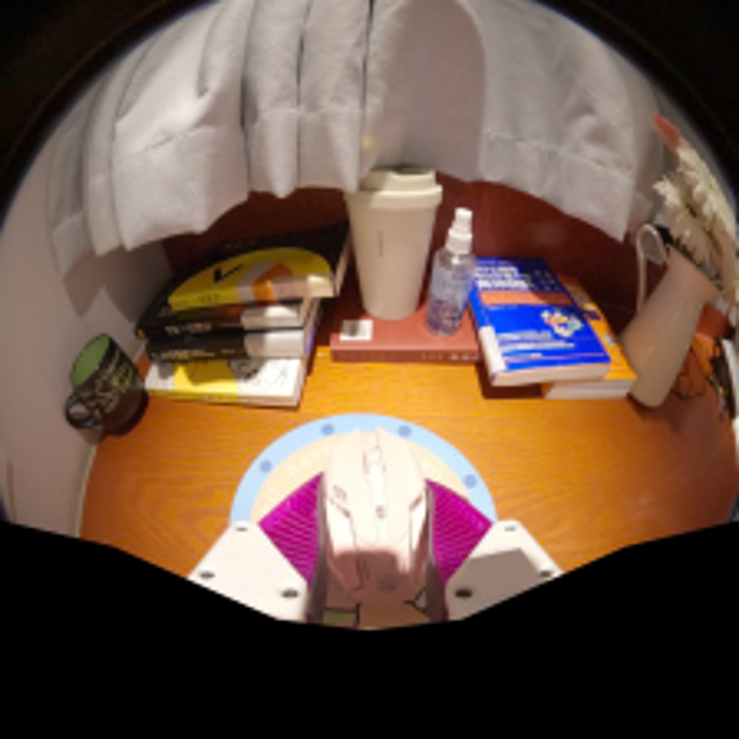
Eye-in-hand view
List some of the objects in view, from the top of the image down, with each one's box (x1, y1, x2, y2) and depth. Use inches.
- white travel cup: [343, 168, 442, 320], 8.3 in
- clear spray bottle: [426, 208, 475, 337], 9.6 in
- yellow black book: [165, 221, 350, 310], 11.1 in
- blue book: [468, 257, 610, 386], 10.7 in
- red book: [330, 267, 482, 363], 12.2 in
- orange white book: [541, 274, 637, 399], 10.0 in
- round blue mat: [231, 412, 498, 521], 9.7 in

